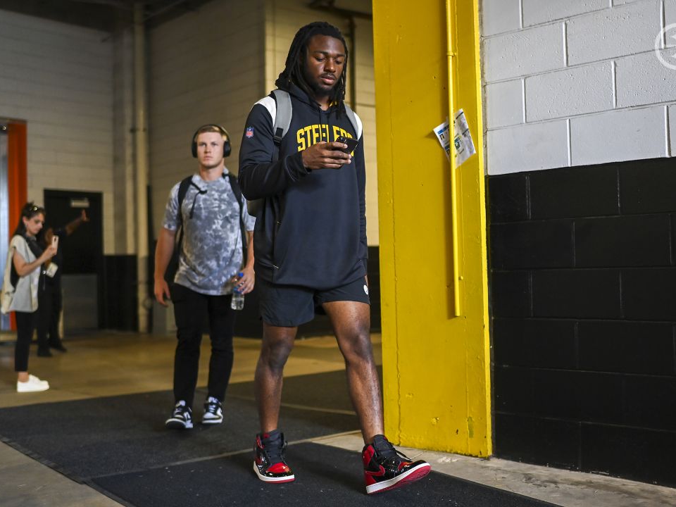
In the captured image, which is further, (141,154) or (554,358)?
(141,154)

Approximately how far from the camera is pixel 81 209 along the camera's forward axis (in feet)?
35.8

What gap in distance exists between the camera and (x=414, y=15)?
3243mm

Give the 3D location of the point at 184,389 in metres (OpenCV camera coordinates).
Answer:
(-0.79, 0.69, 3.90)

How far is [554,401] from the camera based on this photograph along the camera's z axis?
2917 mm

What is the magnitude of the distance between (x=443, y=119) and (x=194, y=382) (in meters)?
1.88

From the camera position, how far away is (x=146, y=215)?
10898 mm

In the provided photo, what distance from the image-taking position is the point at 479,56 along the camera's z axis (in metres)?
3.08

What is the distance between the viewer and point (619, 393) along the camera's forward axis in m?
2.73

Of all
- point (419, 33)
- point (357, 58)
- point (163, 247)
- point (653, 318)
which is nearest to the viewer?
point (653, 318)

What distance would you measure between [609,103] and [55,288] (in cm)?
698

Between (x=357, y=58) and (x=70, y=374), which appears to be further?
(x=357, y=58)

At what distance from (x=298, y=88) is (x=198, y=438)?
183 cm

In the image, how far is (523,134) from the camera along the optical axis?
3.00m

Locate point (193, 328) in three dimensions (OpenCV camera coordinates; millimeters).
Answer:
(-739, 383, 3881)

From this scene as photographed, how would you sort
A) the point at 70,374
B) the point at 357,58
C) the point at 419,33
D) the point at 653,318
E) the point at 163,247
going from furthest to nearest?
the point at 357,58 > the point at 70,374 > the point at 163,247 > the point at 419,33 > the point at 653,318

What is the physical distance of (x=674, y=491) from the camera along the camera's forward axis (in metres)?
2.57

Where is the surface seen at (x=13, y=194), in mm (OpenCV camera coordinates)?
(-4463, -809, 10483)

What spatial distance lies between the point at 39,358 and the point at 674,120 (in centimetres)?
656

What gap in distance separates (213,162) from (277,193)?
136 centimetres

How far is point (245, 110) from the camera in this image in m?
9.20

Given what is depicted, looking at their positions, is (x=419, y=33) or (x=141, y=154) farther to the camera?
(x=141, y=154)

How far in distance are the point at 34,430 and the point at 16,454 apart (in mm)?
549
